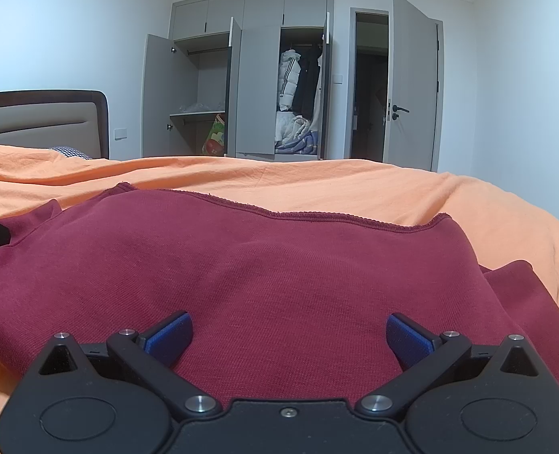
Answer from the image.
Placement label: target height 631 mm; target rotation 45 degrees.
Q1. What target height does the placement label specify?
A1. The placement label specifies a target height of 631 mm.

Q2. Is the open room door at (414, 85) further back in the scene than pixel (316, 48)?
A2. No

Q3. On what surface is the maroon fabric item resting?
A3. A bed with an orange cover

Q4. What depth would a depth sensor at the camera report for the open grey wardrobe at (245, 89)? Round it.
A4. Close to 2.7 m.

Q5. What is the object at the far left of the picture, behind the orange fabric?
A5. A headboard with a dark frame

Q6. So how far is pixel (446, 169) from the open room door at (414, 85)? Round it.
A6. It comes to 0.9 m.

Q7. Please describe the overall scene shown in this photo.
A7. A maroon garment lies on an orange bedspread, with the two dark jaws of a gripper with blue pads visible at the bottom of the view. Behind the bed are a grey wardrobe with open doors, holding clothes and folded bedding, and an open door. The walls are pale and plain.

Q8. how far away is pixel (316, 48) from the open grey wardrobe at (245, 89)
Round it.
A8. Estimated: 0.8 m.

